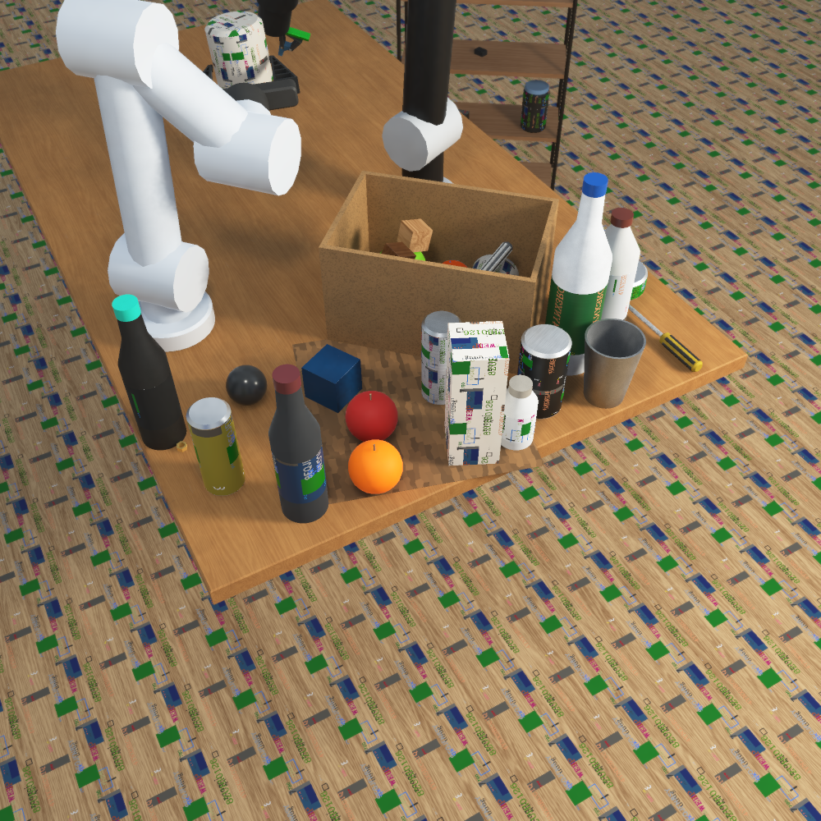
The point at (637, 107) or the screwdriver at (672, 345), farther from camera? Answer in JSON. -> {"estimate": "point at (637, 107)"}
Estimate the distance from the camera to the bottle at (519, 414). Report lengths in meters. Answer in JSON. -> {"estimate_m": 1.17}
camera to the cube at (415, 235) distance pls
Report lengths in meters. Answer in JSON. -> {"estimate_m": 1.32}
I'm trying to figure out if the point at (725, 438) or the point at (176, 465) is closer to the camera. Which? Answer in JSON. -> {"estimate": "point at (176, 465)"}
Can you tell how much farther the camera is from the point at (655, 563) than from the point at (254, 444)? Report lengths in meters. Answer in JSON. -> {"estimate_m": 0.97}
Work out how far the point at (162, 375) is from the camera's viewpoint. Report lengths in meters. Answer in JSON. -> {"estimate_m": 1.14}
